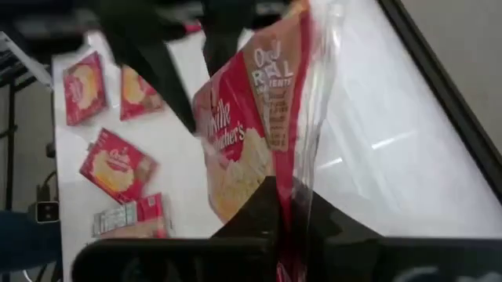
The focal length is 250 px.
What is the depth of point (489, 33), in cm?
34.7
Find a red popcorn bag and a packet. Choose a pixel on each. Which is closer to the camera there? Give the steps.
Red popcorn bag: pixel (82, 78), depth ≈ 57.9 cm
Packet: pixel (118, 168), depth ≈ 48.9 cm
Comparison: 48.9 < 57.9
Answer: packet
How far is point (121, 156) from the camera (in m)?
0.49
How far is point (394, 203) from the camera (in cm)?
33.8
